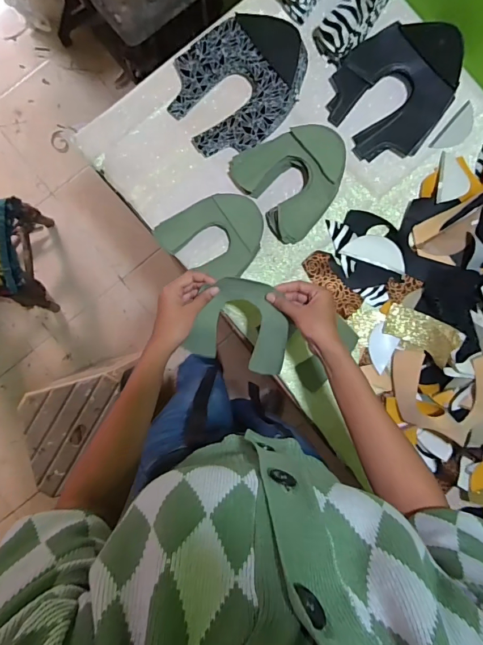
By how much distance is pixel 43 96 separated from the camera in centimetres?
146.4

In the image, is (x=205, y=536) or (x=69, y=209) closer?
(x=205, y=536)

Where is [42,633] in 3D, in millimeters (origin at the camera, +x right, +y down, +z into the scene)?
(-97, 151, 193)

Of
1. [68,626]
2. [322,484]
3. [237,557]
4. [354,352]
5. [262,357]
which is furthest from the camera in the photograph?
[354,352]

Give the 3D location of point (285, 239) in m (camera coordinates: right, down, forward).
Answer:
(0.074, -0.139, 0.665)

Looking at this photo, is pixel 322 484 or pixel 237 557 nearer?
pixel 237 557

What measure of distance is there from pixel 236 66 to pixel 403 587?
2.414 feet

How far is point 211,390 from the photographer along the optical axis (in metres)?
0.73

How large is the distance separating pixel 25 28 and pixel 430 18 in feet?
4.91

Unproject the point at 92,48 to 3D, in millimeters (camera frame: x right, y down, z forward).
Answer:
(-540, -989, 1432)

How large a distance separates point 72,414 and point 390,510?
872 mm

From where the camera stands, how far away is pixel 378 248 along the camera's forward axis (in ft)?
2.24

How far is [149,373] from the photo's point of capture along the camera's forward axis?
497 millimetres

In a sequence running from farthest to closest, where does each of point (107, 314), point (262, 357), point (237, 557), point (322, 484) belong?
point (107, 314) → point (262, 357) → point (322, 484) → point (237, 557)

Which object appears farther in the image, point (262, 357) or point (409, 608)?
point (262, 357)

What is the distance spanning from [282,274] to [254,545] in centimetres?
49.0

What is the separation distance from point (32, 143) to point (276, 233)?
125.9cm

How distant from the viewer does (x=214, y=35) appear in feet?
2.14

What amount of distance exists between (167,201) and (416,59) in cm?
47.4

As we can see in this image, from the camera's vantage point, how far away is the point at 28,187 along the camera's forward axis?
1452mm

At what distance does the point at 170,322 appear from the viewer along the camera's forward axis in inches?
20.62

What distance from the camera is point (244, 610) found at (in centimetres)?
21.6

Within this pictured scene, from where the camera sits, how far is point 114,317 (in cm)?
140.2
